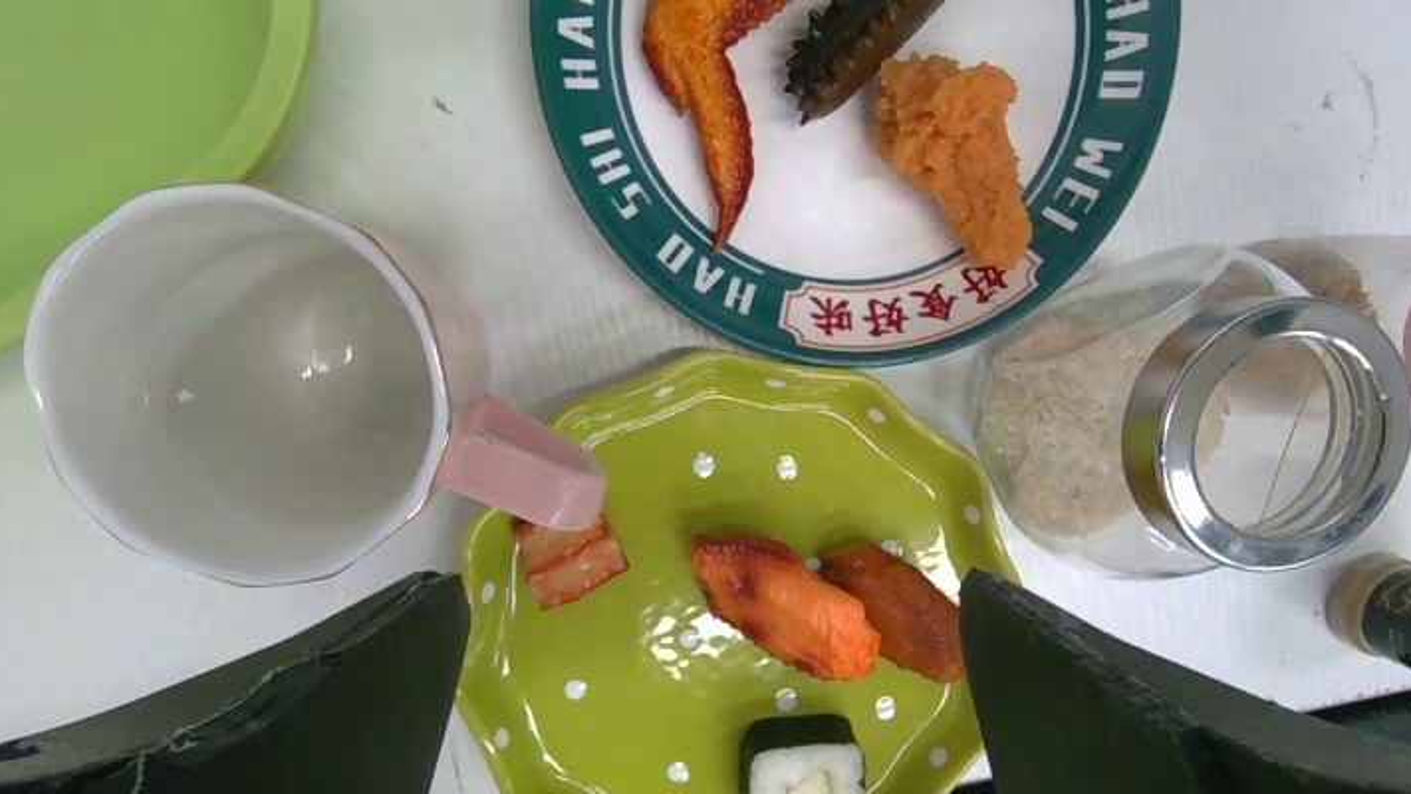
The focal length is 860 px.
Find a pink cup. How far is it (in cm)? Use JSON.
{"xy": [258, 366], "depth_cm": 25.0}
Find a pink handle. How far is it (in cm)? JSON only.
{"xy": [516, 465], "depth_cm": 19.6}
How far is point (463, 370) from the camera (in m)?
0.202
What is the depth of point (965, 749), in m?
0.310
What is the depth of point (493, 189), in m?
0.277
